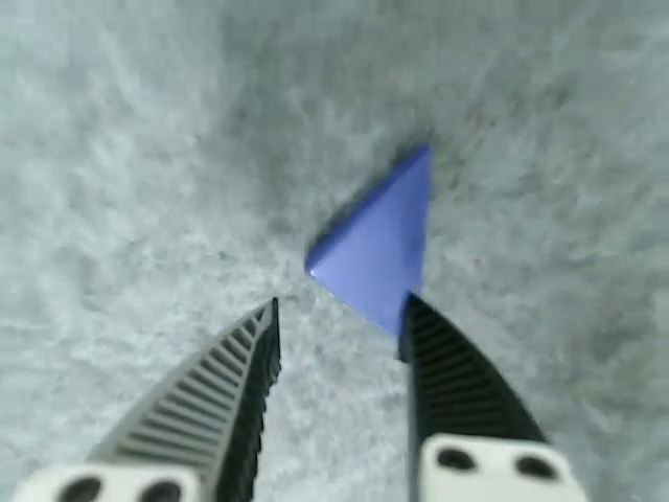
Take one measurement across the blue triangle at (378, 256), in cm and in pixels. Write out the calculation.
Real size: about 4.2 cm
Opposite edges: (345, 302), (430, 189)
Size in the image = sqrt((430 - 345)^2 + (302 - 189)^2) = 141 px
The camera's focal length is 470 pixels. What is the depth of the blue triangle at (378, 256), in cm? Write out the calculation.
Distance from the camera = focal length * real size / size in the image = 470 * 4.2 / 141 = 14.0 cm
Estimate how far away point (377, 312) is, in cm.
14.7
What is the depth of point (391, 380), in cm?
16.6
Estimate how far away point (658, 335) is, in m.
0.168
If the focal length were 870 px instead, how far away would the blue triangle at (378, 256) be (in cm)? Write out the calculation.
Distance from the camera = focal length * real size / size in the image = 870 * 4.2 / 141 = 25.9 cm
